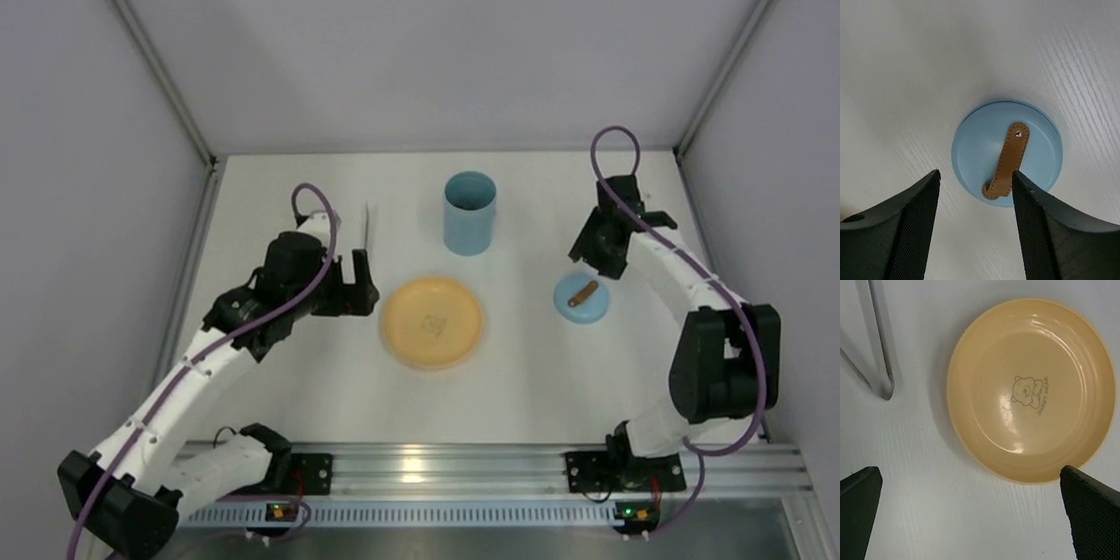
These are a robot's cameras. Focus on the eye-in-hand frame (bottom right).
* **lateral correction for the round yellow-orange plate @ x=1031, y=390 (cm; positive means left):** -7
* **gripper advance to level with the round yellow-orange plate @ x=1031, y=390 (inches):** 7
